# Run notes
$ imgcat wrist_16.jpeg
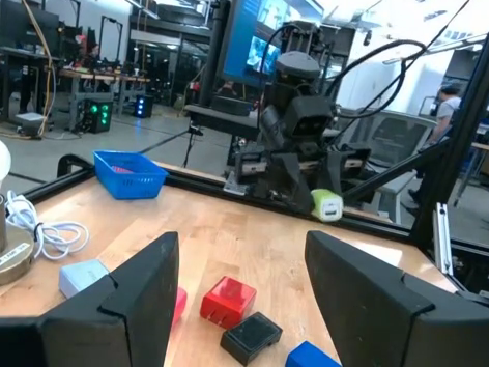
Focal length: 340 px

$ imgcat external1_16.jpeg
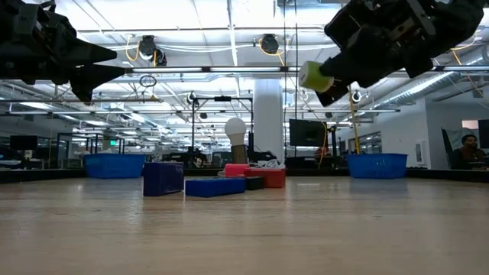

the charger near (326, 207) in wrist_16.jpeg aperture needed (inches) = 1.3
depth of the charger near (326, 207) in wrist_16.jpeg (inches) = 14.9
